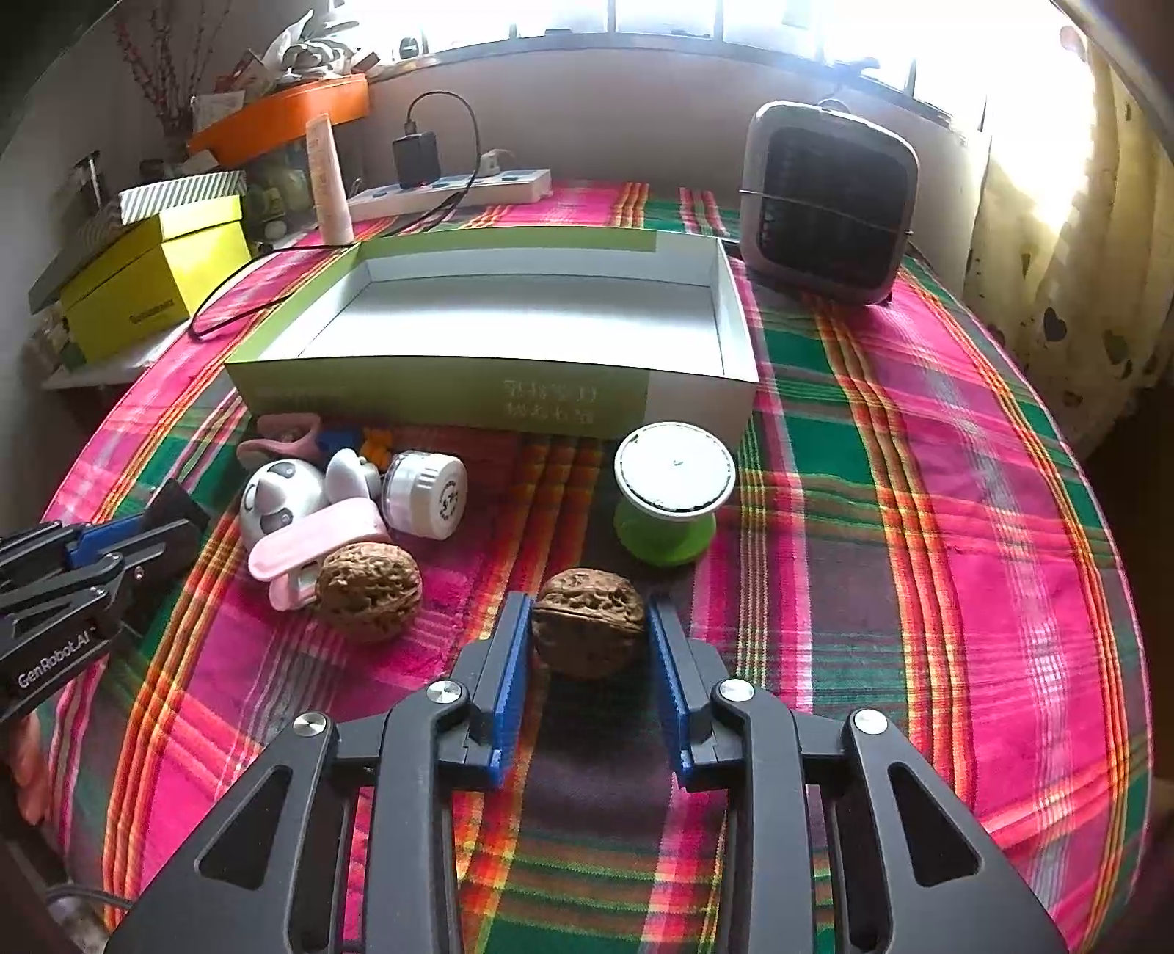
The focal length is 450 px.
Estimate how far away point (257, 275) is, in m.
0.342
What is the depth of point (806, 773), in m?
0.062
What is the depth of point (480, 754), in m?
0.067
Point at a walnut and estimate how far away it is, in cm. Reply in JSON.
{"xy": [587, 623], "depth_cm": 10.5}
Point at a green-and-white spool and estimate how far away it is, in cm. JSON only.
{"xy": [672, 492], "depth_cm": 11.8}
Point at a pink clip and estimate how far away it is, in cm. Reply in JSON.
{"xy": [316, 547], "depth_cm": 11.7}
